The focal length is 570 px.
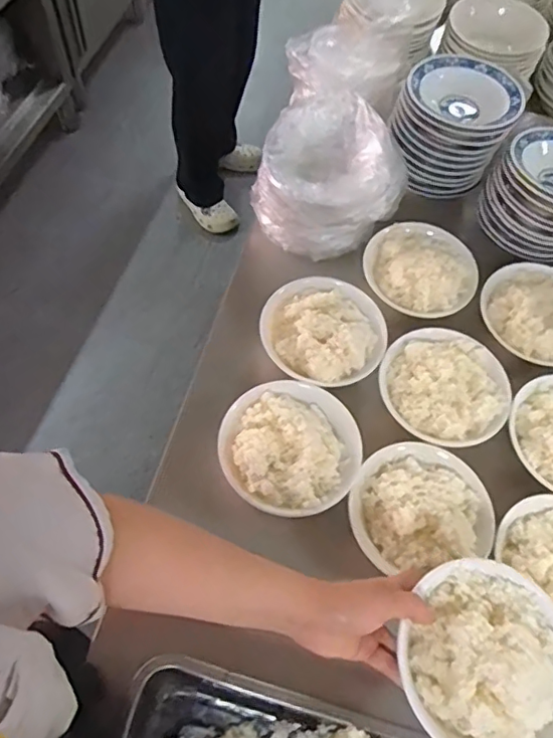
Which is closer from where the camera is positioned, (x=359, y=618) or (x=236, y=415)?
(x=359, y=618)

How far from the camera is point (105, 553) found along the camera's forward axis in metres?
0.42

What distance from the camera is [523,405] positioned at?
76.0 centimetres

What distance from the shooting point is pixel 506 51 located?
1.05 meters

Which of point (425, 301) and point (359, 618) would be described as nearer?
point (359, 618)

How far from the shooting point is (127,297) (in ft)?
6.22

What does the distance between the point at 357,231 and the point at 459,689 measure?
0.64 meters

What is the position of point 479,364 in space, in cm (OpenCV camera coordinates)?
(27.3, -0.6, 76.4)

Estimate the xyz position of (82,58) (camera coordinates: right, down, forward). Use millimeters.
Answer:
(-798, -1279, 2341)

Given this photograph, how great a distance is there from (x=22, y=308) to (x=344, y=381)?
145.4cm

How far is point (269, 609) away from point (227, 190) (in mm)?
2103

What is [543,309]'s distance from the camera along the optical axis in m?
0.83

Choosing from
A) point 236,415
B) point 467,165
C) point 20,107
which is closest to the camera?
point 236,415

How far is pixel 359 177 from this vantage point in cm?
83.0

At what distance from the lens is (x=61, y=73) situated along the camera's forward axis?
216.2cm

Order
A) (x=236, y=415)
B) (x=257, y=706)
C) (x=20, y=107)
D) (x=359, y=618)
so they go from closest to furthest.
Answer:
(x=359, y=618) < (x=257, y=706) < (x=236, y=415) < (x=20, y=107)

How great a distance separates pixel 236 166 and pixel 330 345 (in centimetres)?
172.7

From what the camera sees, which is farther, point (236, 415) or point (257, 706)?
point (236, 415)

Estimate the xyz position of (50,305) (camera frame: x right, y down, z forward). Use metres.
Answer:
(-0.756, -0.214, 1.900)

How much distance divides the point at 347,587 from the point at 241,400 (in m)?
0.28

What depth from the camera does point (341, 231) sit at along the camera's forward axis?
896mm

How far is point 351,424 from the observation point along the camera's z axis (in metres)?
0.73

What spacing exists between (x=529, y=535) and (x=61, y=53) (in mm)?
2326
